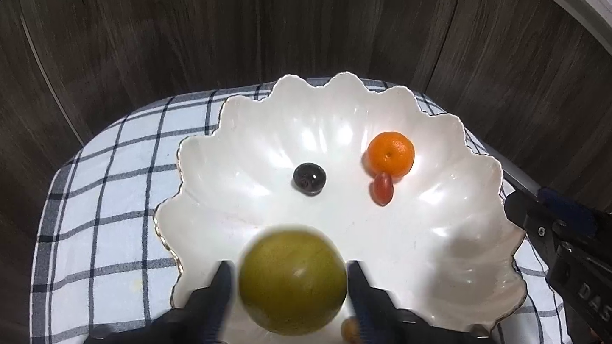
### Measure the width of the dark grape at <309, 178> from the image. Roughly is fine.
3 centimetres

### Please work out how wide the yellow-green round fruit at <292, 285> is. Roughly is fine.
4 centimetres

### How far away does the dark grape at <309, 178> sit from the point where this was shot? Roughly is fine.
22 centimetres

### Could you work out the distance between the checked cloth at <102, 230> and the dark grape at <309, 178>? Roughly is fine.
21 centimetres

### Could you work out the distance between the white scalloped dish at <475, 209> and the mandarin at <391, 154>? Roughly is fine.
10 centimetres

